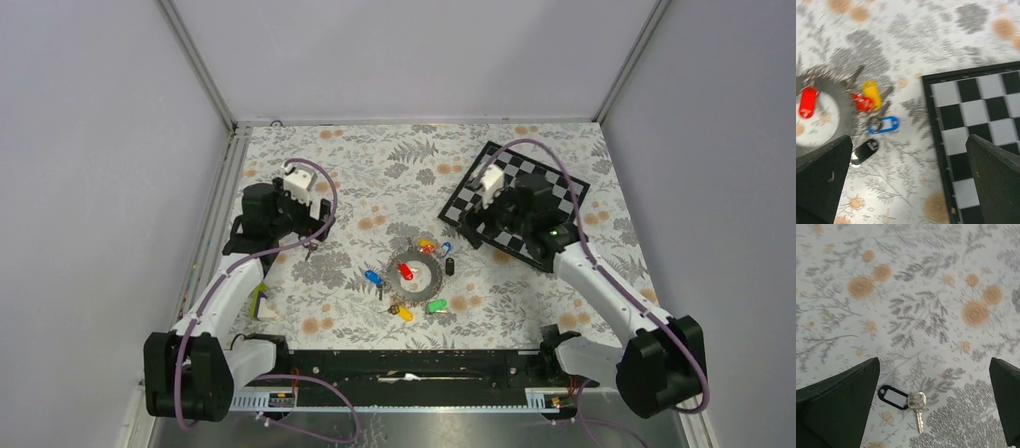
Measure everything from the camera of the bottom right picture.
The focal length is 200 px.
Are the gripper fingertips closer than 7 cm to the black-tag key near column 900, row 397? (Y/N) N
